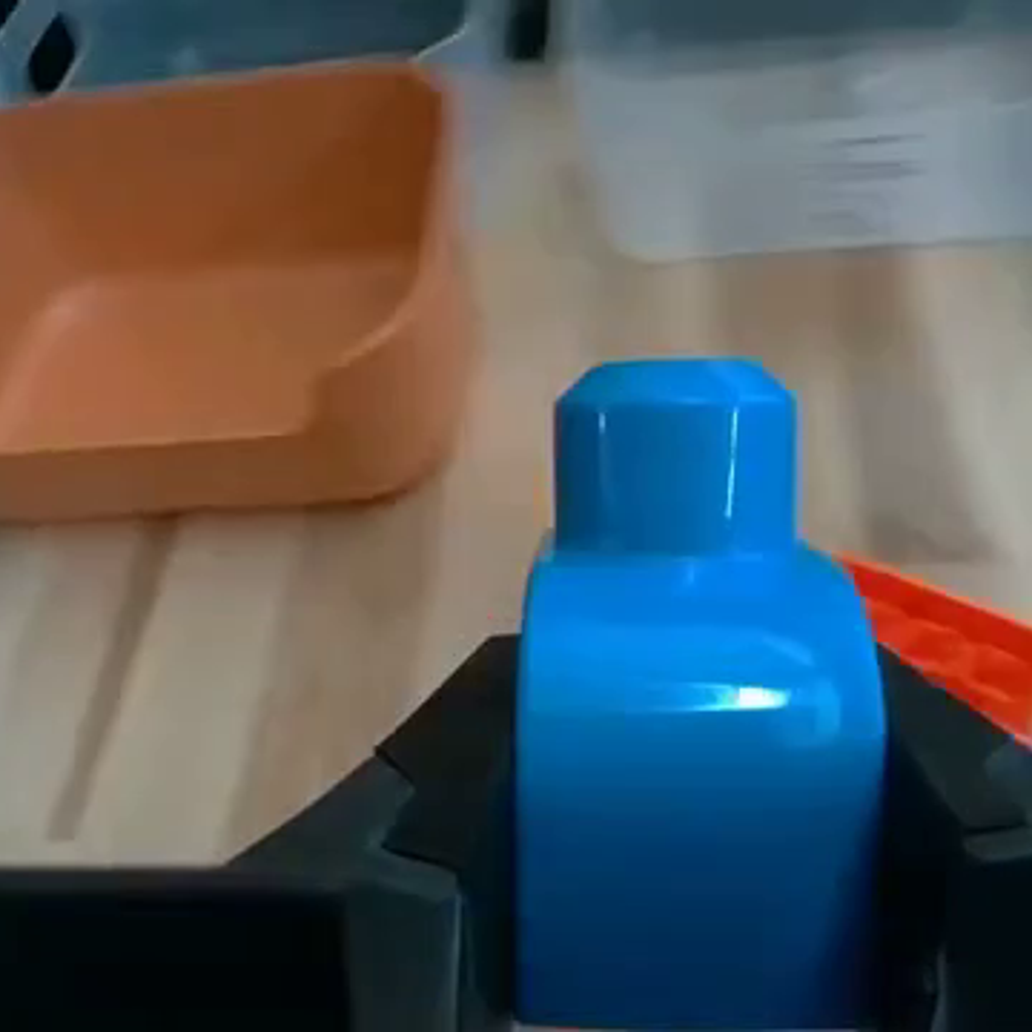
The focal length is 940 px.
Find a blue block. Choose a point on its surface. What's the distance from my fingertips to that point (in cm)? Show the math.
Where the fingertips would meet: pixel (639, 680), depth ≈ 10.9 cm
Blue block: pixel (700, 689), depth ≈ 7.7 cm
Ahead = object depth - fingertip depth = 7.7 - 10.9 = -3.2 cm
Right of the fingertips ≈ 0.2 cm
Down from the fingertips ≈ -0.5 cm
Straight-line distance = sqrt(ahead^2 + right^2 + down^2) = sqrt((-3.2)^2 + 0.2^2 + (-0.5)^2) = 3.2 cm
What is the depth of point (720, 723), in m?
0.076
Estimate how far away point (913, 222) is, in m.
0.330
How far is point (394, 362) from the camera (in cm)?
25.5
